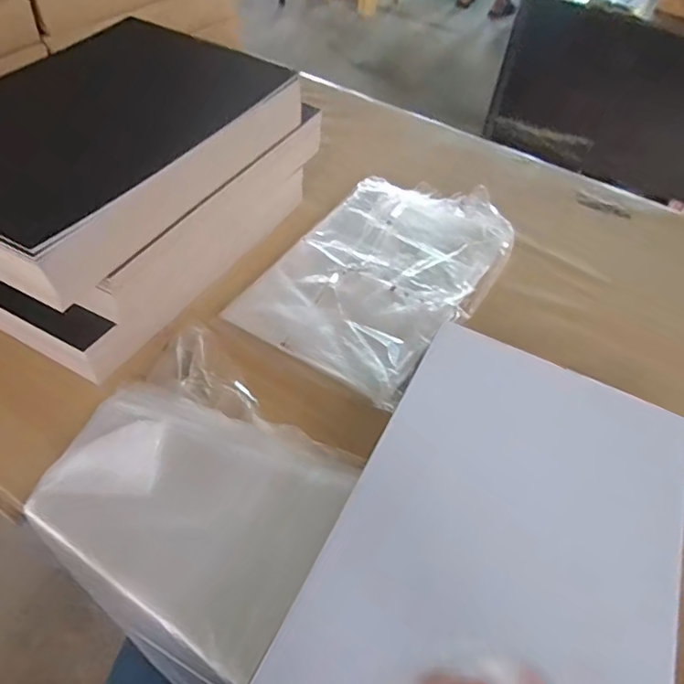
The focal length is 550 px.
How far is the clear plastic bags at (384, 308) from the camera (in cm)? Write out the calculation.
Endpoints: (483, 188), (326, 371)
Physical size: about 30.4 cm
Size in the image = sqrt((483 - 326)^2 + (371 - 188)^2) = 241 px
Depth = focal length * physical size / size in the image = 550 * 30.4 / 241 = 69.4 cm
